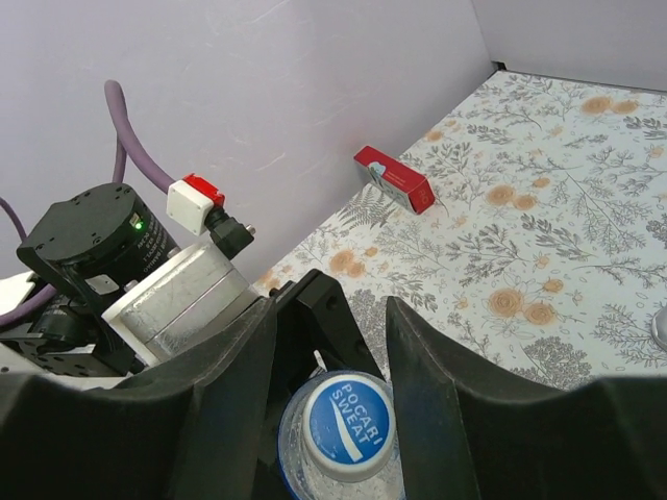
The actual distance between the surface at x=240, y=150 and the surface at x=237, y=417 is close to 64.3 centimetres.
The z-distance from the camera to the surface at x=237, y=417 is 8.9 centimetres.
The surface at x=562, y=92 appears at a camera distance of 66.1 centimetres.
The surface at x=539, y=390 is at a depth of 6.9 centimetres.
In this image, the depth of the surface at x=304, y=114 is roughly 70.3 centimetres.
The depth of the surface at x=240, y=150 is 68.2 centimetres.
